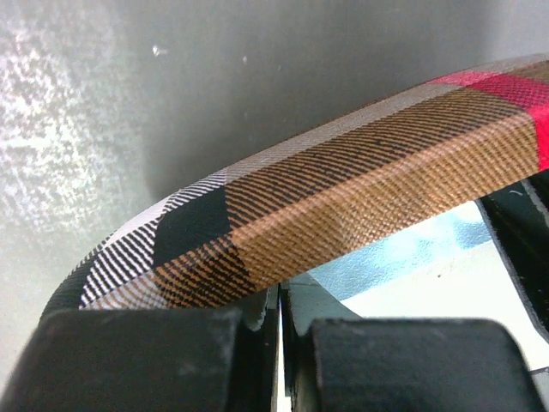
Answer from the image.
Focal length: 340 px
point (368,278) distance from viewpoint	6.9 inches
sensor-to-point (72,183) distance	4.8 inches
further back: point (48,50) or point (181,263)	point (48,50)
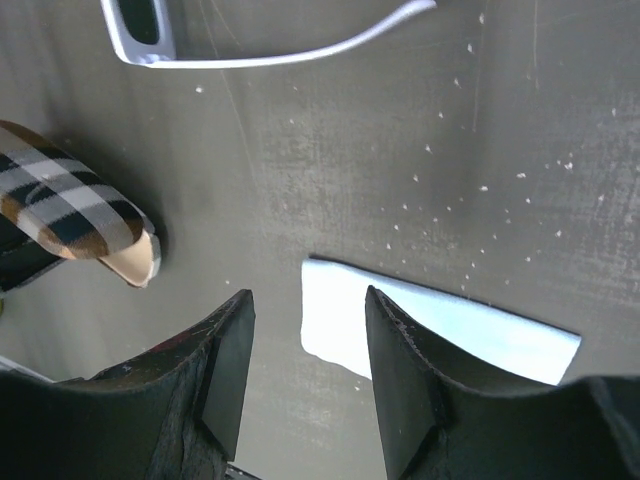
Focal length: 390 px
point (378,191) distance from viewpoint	7.8 inches
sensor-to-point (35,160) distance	9.6 inches
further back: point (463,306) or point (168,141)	point (168,141)
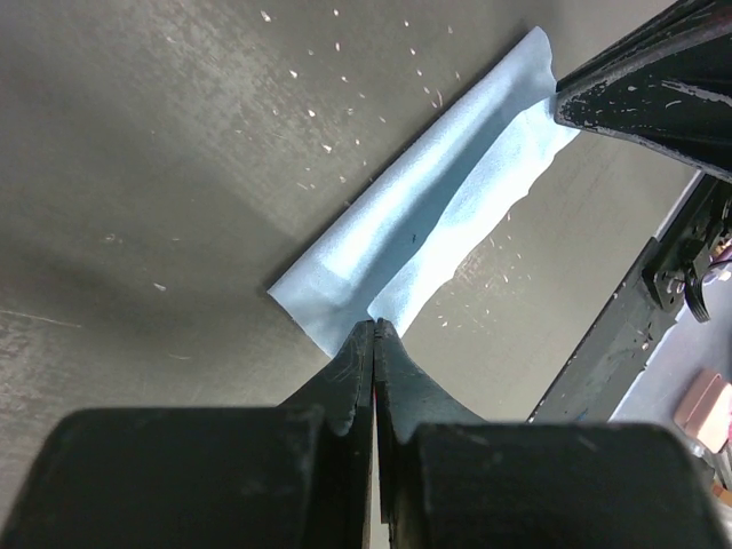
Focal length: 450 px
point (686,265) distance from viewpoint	12.9 inches
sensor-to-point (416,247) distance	6.4 inches
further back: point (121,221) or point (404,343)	point (404,343)
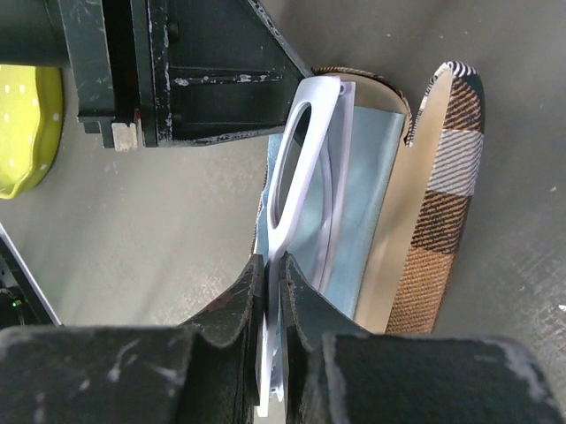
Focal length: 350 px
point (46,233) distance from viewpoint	13.5 inches
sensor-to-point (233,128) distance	5.5 inches
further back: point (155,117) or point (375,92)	point (375,92)
